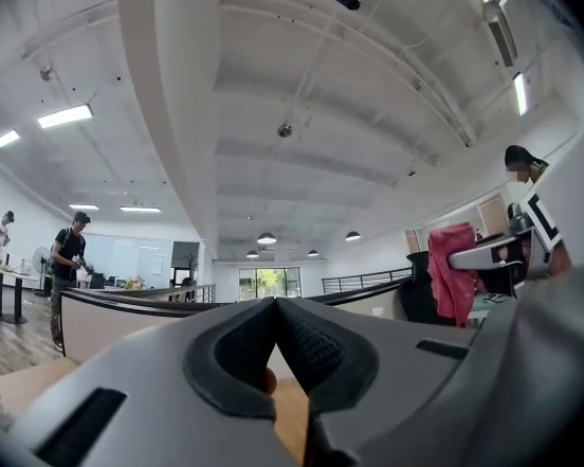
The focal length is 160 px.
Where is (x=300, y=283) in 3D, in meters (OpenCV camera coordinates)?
(0.354, 1.877, 5.940)

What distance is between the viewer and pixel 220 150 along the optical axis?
273.4 centimetres

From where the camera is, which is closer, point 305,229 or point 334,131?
point 334,131

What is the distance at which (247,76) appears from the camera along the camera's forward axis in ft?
5.033

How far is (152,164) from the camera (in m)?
2.549

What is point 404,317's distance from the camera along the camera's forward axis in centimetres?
66.9

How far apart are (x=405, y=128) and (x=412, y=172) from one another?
70.05 inches

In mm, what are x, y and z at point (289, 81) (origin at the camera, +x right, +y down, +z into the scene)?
(21, -2133, 1692)

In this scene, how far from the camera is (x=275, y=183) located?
3.977 m

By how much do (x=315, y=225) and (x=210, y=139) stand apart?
4672 mm

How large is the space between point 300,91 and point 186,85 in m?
1.709

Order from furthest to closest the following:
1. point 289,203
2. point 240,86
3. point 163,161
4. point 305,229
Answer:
point 305,229, point 289,203, point 240,86, point 163,161

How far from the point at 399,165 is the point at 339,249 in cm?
362.6

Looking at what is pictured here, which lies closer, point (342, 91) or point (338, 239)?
point (342, 91)

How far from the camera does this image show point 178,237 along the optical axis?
3938 mm

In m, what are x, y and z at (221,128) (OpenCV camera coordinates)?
(-1.206, -1.844, 2.292)

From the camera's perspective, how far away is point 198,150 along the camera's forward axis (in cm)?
168.9

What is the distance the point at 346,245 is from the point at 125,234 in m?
7.533

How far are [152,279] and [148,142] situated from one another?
342.7cm

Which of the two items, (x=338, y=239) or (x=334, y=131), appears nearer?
(x=334, y=131)

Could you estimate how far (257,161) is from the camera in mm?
3194

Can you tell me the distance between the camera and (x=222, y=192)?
150.85 inches

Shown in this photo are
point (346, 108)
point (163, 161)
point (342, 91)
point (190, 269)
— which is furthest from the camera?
point (190, 269)
